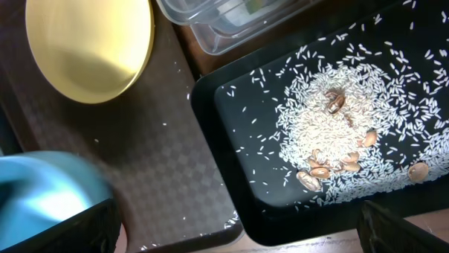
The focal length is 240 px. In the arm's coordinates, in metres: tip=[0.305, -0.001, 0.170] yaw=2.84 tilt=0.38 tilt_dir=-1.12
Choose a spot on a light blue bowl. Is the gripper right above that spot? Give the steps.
Light blue bowl: at (39, 175)
Where the gripper would land: (279, 141)
Gap right in the picture ≈ -0.219 m
Gap up in the picture ≈ -0.029 m
Picture right, in the arm's axes = (cos(yaw), sin(yaw)) = (cos(2.84), sin(2.84)) = (-0.955, 0.297)
Picture up, in the arm's axes = (-sin(yaw), cos(yaw)) = (-0.297, -0.955)
Move = gap right · picture right + gap up · picture up = -0.219 · (-0.955, 0.297) + (-0.029) · (-0.297, -0.955) = (0.218, -0.037) m
New position = tip + move = (0.305, -0.001) + (0.218, -0.037) = (0.523, -0.038) m
Length of the move = √(0.218² + (-0.037)²) = 0.221 m
Lined up (within 0.02 m)? 0.221 ≥ 0.02, so no
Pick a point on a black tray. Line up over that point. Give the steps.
Black tray: at (275, 226)
Where the gripper would land: (279, 141)
Gap right in the picture ≈ -0.001 m
Gap up in the picture ≈ -0.099 m
Picture right, in the arm's axes = (cos(yaw), sin(yaw)) = (cos(2.84), sin(2.84)) = (-0.955, 0.297)
Picture up, in the arm's axes = (-sin(yaw), cos(yaw)) = (-0.297, -0.955)
Move = gap right · picture right + gap up · picture up = -0.001 · (-0.955, 0.297) + (-0.099) · (-0.297, -0.955) = (0.030, 0.094) m
New position = tip + move = (0.305, -0.001) + (0.030, 0.094) = (0.335, 0.093) m
Length of the move = √(0.030² + 0.094²) = 0.099 m
Already lined up (within 0.02 m)? 0.099 ≥ 0.02, so no
